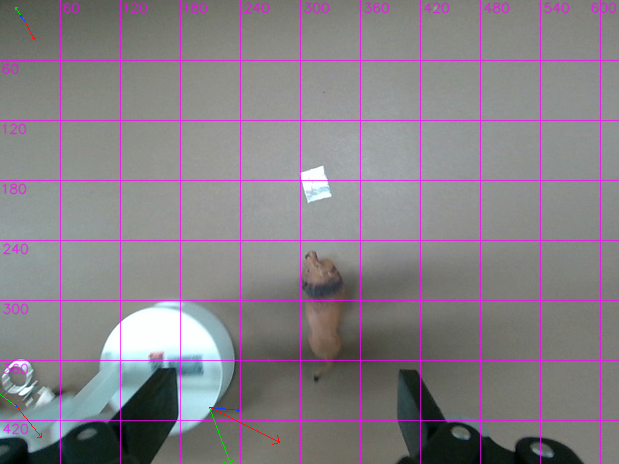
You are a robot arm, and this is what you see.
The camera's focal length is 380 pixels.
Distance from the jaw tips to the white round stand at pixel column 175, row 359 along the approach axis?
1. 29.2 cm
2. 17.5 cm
2. 17.5 cm

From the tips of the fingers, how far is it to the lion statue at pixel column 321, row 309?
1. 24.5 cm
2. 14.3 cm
2. 14.3 cm

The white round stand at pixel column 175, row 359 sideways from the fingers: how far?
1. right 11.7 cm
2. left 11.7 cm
2. left 11.7 cm

